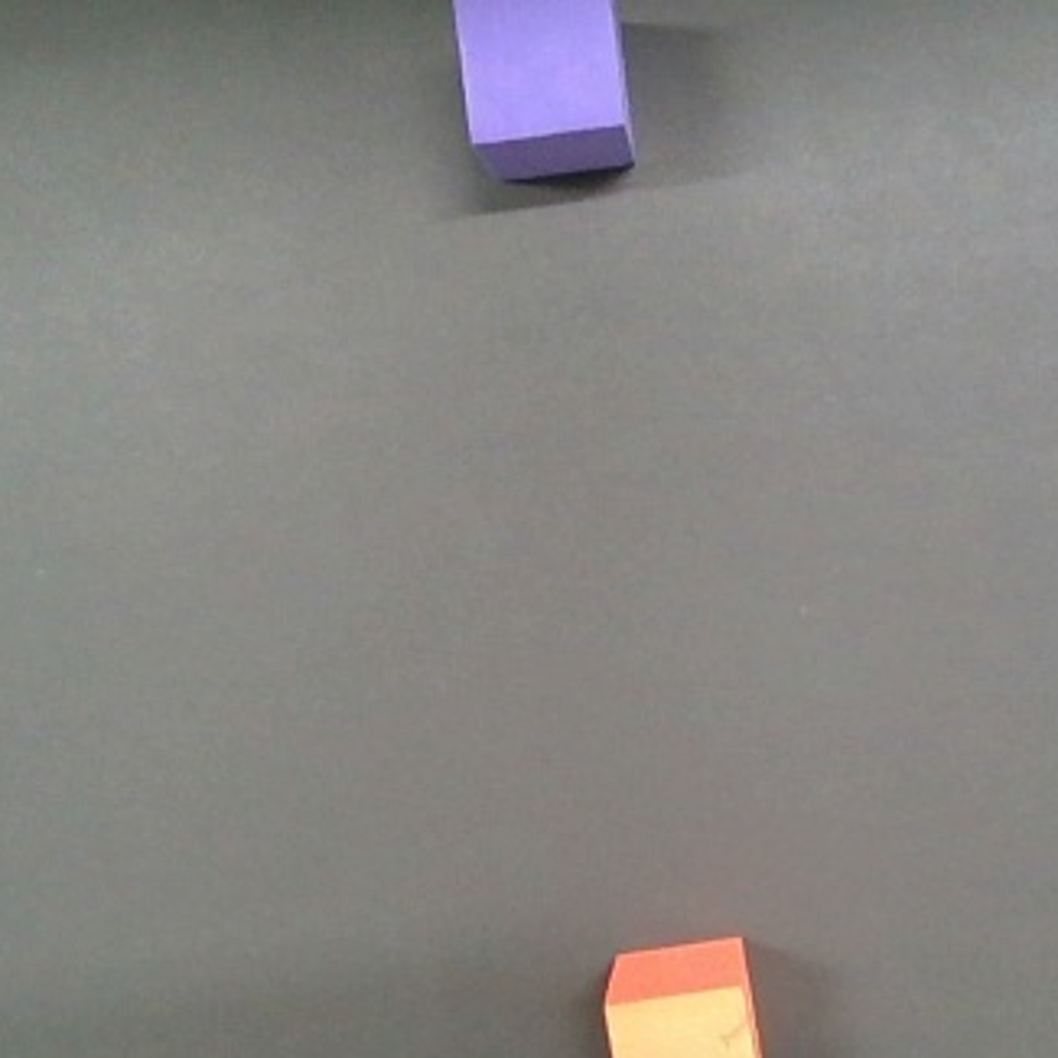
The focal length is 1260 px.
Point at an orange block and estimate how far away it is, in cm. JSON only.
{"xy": [688, 1040], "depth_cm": 54.6}
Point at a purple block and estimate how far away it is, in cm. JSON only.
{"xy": [545, 73], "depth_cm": 48.8}
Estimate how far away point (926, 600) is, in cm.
56.8
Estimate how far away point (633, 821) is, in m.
0.589
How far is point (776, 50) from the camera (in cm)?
53.7
